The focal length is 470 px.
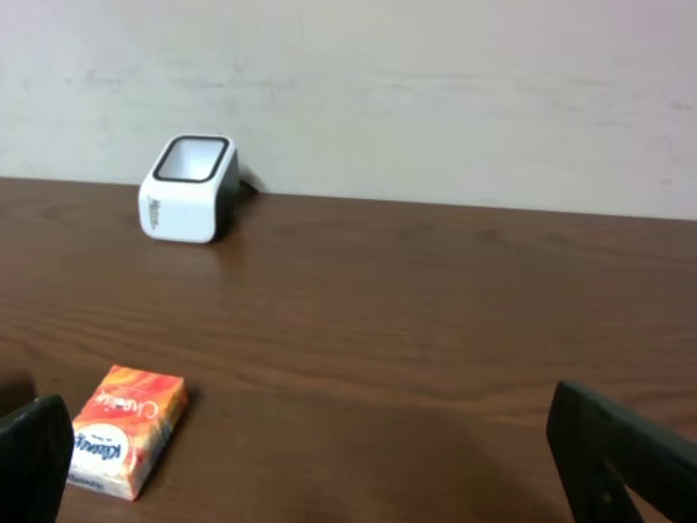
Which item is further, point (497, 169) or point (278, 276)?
point (497, 169)

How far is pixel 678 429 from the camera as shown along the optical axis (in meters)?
0.32

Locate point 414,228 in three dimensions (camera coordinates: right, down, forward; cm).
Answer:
(7.4, -3.8, 55.2)

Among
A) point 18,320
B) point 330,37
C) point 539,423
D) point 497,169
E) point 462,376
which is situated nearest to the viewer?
point 539,423

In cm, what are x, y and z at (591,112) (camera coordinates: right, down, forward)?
(26.4, -16.3, 53.9)

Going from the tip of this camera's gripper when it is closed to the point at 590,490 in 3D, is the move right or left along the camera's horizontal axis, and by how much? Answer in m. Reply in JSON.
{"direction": "right", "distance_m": 0.052}

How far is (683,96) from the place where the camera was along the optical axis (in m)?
0.52

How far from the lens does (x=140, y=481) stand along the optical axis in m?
0.25

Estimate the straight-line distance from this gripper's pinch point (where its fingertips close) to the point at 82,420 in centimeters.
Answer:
22.5

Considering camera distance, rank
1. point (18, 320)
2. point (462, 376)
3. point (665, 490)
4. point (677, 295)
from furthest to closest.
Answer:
1. point (677, 295)
2. point (18, 320)
3. point (462, 376)
4. point (665, 490)

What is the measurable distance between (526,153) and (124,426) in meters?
0.51

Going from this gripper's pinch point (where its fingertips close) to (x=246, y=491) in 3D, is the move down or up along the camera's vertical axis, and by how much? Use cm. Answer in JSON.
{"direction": "down", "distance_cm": 9.5}

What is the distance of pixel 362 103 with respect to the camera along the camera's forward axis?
562 millimetres

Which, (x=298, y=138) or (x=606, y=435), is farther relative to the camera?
(x=298, y=138)

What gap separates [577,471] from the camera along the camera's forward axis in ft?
0.29

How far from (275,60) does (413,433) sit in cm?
44.2

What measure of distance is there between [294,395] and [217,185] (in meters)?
0.26

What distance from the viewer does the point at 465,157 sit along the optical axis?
579 millimetres

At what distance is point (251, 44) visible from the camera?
1.774ft

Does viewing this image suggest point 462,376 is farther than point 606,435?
Yes

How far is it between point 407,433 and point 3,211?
570mm

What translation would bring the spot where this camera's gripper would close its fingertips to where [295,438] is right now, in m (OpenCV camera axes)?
(-0.024, 0.076, 0.200)

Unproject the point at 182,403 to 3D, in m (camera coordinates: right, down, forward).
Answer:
(-0.107, 0.091, 0.294)

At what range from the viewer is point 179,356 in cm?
35.1

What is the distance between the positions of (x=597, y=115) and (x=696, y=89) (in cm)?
9.0

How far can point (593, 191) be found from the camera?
581mm

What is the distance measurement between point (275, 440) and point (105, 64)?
20.80 inches
